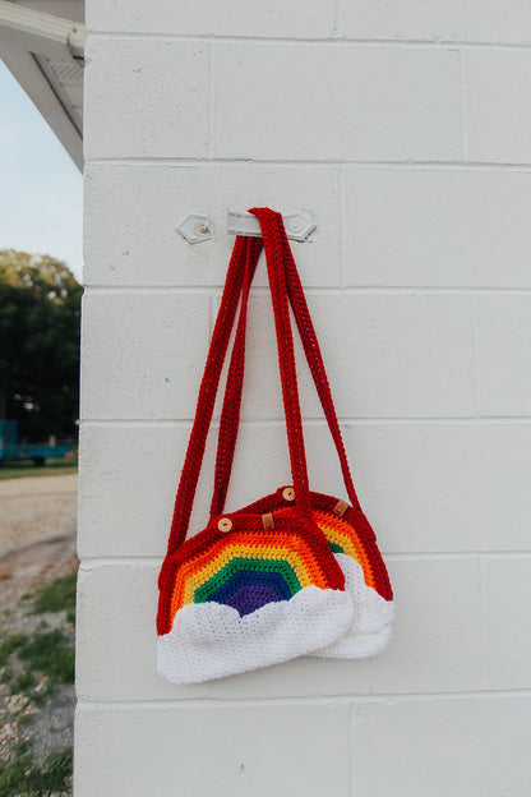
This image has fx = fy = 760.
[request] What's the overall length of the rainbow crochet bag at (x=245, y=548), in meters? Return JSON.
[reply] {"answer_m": 0.662}
